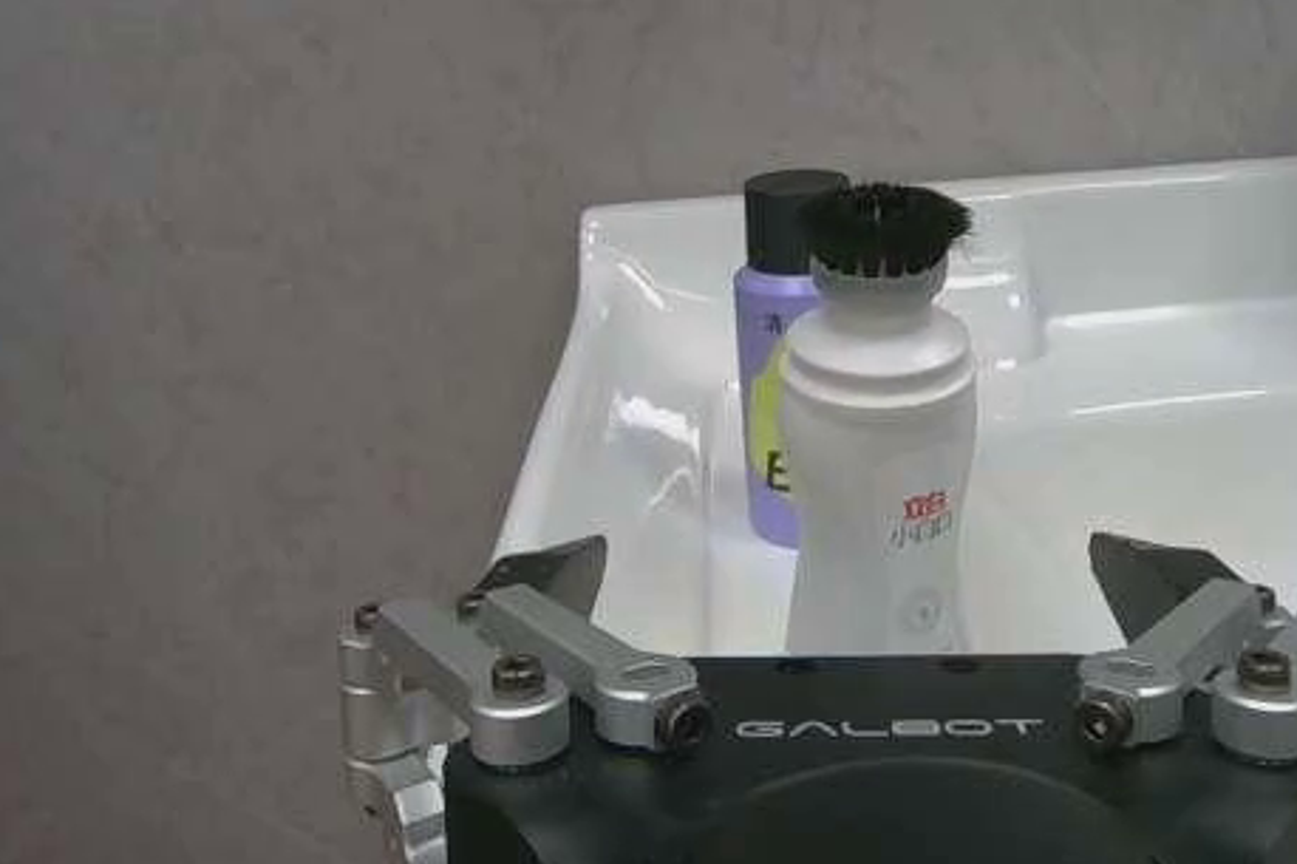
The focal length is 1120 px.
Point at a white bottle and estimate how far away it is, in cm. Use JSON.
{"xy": [882, 400], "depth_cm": 21.5}
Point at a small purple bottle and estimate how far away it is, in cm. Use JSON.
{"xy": [774, 290], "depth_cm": 34.9}
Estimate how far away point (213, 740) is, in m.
0.644
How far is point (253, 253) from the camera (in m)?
0.550
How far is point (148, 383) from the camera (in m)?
0.569
